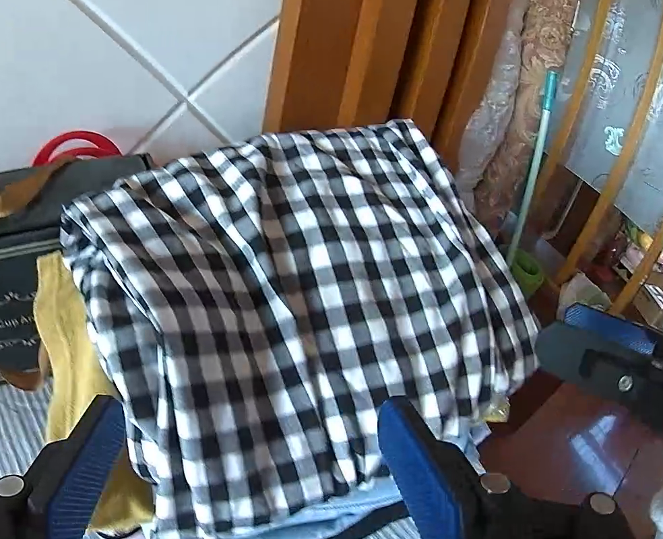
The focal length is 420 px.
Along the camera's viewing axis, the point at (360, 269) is 250 millimetres out.
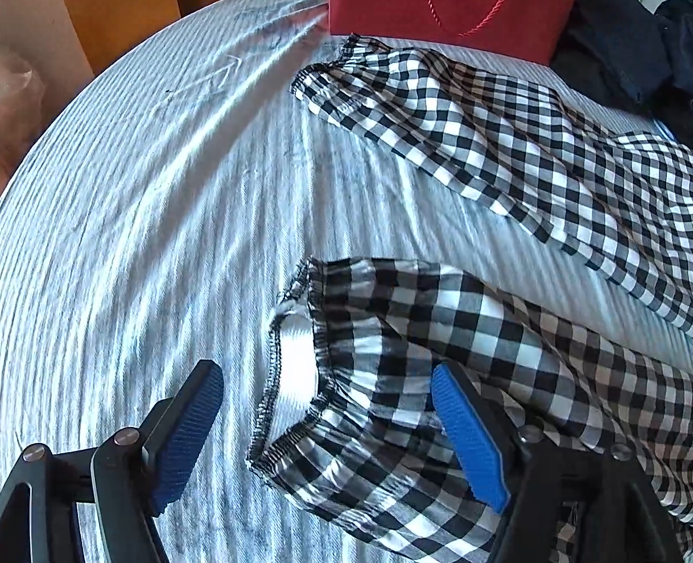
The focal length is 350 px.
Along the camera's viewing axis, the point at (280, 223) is 199 millimetres out.
